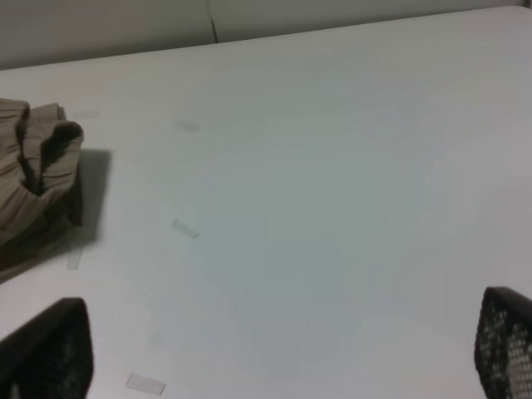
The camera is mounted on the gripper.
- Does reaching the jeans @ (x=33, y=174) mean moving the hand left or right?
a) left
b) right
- a
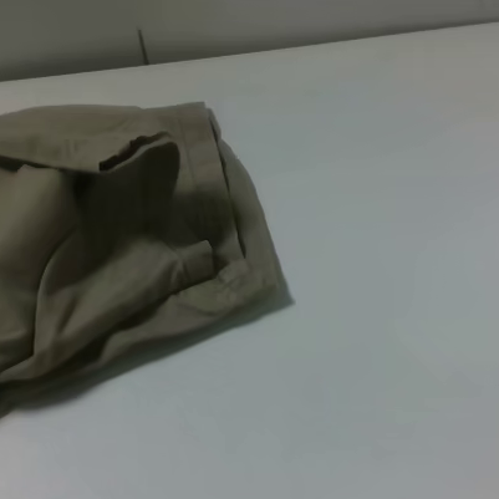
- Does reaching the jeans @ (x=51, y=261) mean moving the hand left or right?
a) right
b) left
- b
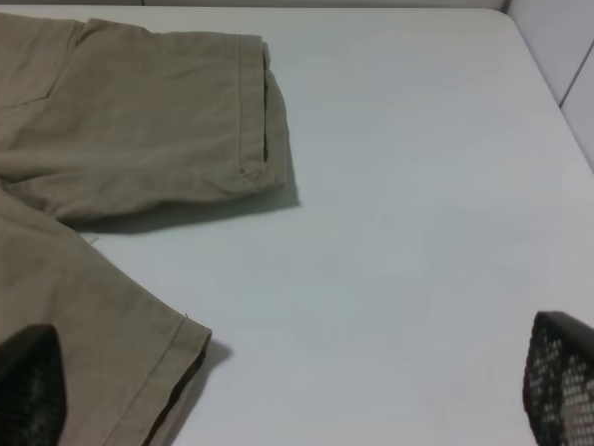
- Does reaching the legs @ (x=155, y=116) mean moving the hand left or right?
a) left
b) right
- a
